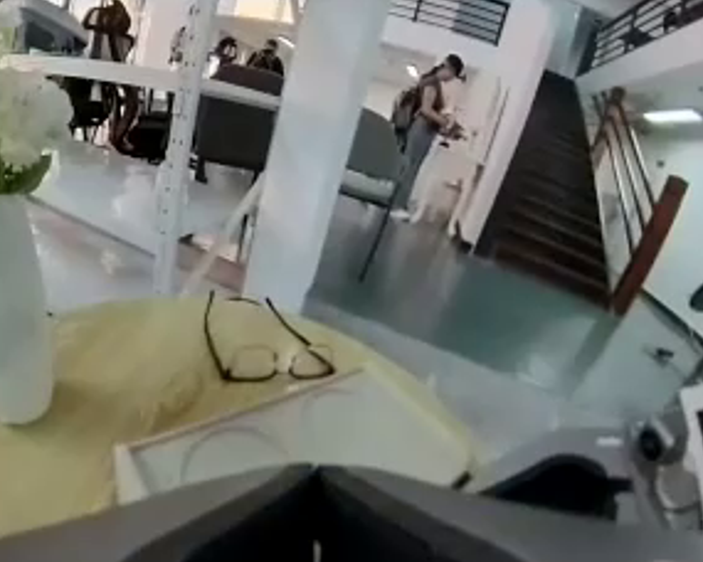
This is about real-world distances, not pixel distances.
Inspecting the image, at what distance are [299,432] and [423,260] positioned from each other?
96.06 inches

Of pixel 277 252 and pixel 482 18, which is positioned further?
pixel 482 18

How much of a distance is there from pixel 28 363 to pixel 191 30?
2.523 feet

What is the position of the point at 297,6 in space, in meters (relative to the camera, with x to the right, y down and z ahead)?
(-0.154, -0.884, 1.022)

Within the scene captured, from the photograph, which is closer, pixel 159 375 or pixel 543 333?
pixel 159 375

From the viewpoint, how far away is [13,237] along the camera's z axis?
18.6 cm

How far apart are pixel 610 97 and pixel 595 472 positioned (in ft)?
18.817

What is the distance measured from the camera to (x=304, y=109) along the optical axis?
110.7cm

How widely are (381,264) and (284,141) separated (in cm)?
124.1

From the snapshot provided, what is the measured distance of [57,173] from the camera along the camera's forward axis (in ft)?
3.628

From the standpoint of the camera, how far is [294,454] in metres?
0.257

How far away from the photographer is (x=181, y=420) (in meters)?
0.316

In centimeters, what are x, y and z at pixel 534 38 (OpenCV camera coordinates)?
(155.6, -200.1, 265.8)

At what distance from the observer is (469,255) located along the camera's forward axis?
3.119 m

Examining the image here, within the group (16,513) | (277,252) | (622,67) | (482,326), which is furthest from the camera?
(622,67)

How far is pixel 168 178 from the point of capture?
2.655 ft

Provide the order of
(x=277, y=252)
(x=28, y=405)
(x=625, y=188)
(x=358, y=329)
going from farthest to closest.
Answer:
(x=625, y=188) → (x=358, y=329) → (x=277, y=252) → (x=28, y=405)

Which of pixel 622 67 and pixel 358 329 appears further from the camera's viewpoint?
pixel 622 67

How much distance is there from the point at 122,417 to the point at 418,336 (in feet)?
4.759

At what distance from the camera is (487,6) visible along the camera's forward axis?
221.58 inches

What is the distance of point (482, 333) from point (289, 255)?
3.712 feet

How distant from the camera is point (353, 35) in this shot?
3.287 ft

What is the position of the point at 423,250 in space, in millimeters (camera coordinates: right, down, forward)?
(548, -235, 2832)
